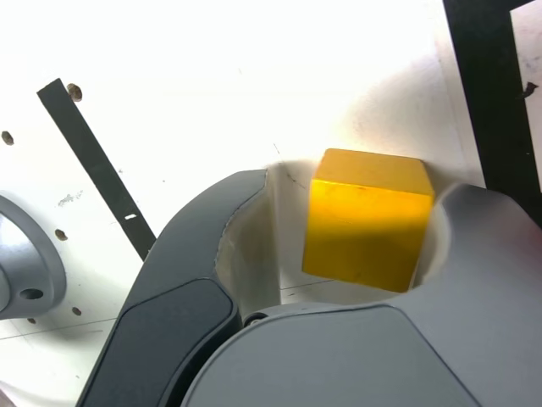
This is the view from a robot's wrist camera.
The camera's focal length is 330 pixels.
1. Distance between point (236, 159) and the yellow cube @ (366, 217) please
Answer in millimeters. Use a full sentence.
Taking depth into account, point (236, 159) and the yellow cube @ (366, 217) are 76 mm apart.
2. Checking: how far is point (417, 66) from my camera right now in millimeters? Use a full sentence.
The range from the camera to point (417, 66) is 125 mm.
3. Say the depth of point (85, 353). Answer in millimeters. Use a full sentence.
In camera coordinates, point (85, 353) has a depth of 273 mm.
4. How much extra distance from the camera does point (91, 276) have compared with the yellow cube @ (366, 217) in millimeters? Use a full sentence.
Relative to the yellow cube @ (366, 217), point (91, 276) is further back by 120 mm.
